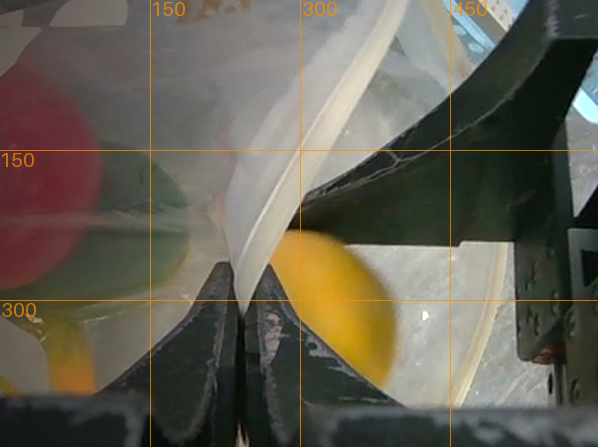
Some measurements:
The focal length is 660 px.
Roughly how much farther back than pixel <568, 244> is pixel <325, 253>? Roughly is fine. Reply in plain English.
Depth-wise, pixel <325, 253> exceeds pixel <568, 244> by 3 centimetres.
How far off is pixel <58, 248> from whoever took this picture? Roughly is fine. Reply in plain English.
Pixel <58, 248> lies at roughly 21 centimetres from the camera.
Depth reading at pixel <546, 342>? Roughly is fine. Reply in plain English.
The camera's distance to pixel <546, 342> comes out to 17 centimetres.
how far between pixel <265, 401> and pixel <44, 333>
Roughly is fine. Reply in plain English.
The direct distance between pixel <265, 401> and pixel <44, 333> works out to 16 centimetres.
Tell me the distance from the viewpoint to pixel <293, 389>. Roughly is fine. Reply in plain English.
In this image, the depth of pixel <293, 389> is roughly 8 centimetres.
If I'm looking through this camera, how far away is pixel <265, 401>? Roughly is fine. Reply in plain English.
From the lens, pixel <265, 401> is about 8 centimetres away.
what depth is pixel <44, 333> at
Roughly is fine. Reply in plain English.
Along the camera's viewing axis, pixel <44, 333> is 21 centimetres out.
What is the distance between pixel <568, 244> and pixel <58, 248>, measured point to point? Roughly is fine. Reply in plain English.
Straight-line distance, pixel <568, 244> to pixel <58, 248>: 15 centimetres.
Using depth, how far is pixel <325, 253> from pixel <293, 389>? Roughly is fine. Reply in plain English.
Going straight from pixel <325, 253> to pixel <293, 389> covers 11 centimetres.
